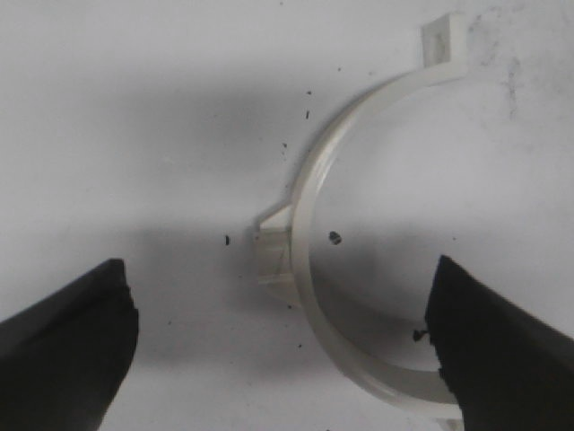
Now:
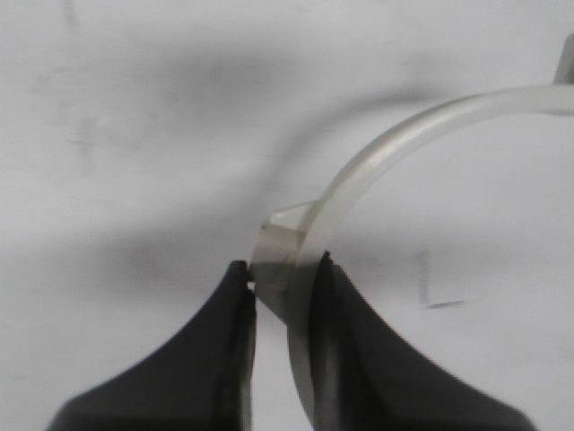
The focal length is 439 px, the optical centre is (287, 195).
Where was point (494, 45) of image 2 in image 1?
out of view
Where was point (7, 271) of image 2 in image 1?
[442, 218]
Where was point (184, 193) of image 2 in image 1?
out of view
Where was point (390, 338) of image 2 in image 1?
on the gripper
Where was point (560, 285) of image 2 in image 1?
out of view
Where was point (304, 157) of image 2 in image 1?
out of view
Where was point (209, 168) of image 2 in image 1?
out of view
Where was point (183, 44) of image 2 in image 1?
out of view
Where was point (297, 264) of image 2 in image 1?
moved
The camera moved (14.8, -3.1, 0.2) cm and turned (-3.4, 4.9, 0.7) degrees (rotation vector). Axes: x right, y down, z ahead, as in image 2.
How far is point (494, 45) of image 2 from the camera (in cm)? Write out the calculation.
In image 1: out of view, so can't triangulate
Depth by eye ≈ 18.5 cm
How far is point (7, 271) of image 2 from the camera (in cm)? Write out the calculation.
In image 1: (442, 218)
Lens distortion: small
Corrected for the turn = (442, 218) rotated by (3.4, -4.9, -0.7) degrees = (401, 190)
Shift in x = 401 - 7 = 394 px
Pixels from centre = 401 - 287 = 114 px
Depth = (focal length × move right - pixels from centre × move ahead) / shift = (439 × 14.8 - 114 × 0.2) / 394 = (6497.2 - 22.8) / 394 = 6474.4 / 394 = 16.4 cm
